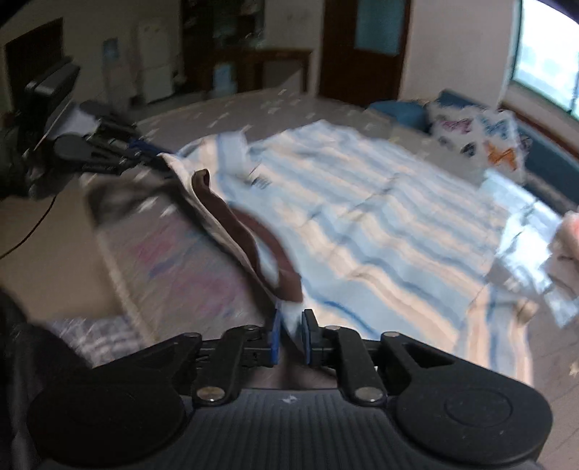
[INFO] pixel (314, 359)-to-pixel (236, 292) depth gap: 5 in.
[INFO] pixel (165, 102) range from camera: 132 in.
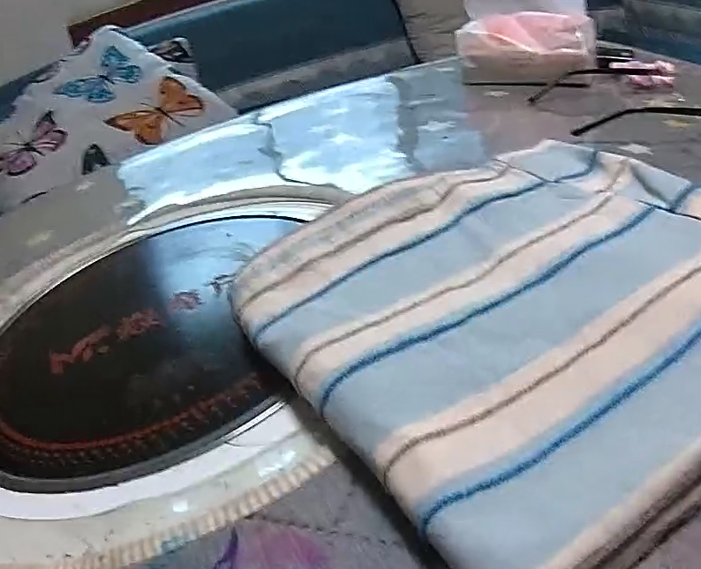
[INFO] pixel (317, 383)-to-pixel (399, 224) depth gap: 3 in.
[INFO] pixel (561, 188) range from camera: 12 in.
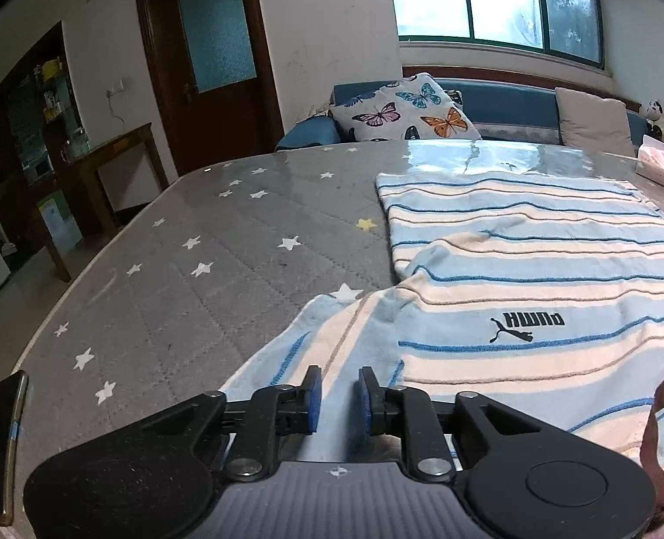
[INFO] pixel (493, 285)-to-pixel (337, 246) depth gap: 3 in.
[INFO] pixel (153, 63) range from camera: 65 in.
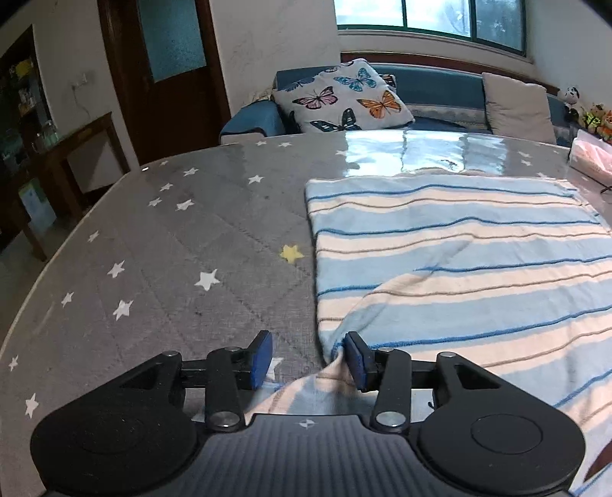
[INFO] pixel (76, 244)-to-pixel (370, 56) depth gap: 51 in.
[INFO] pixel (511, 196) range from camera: 11 in.
